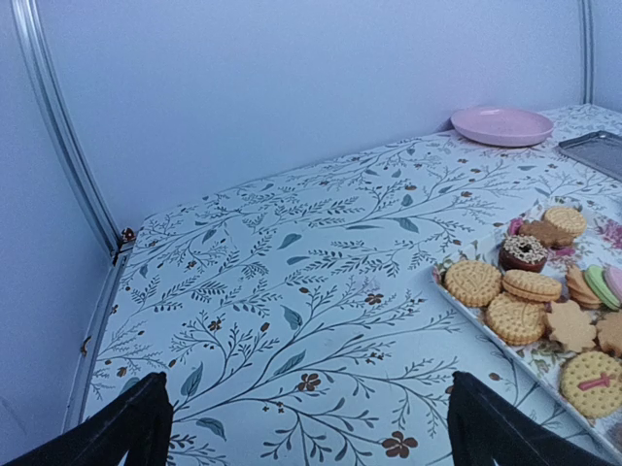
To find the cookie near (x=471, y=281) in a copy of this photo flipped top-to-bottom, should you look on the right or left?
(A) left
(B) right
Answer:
(B) right
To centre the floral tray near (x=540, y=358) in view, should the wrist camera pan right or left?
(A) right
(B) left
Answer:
(A) right
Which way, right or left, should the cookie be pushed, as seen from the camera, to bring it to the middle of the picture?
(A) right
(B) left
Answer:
(B) left
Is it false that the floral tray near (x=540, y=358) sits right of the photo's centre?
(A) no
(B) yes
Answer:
(A) no
